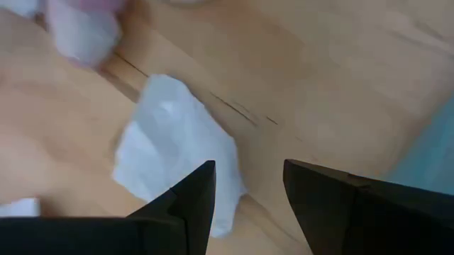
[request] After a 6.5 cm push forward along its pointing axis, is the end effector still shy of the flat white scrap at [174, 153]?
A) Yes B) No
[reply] B
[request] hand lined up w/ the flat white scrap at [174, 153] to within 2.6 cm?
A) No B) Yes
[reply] A
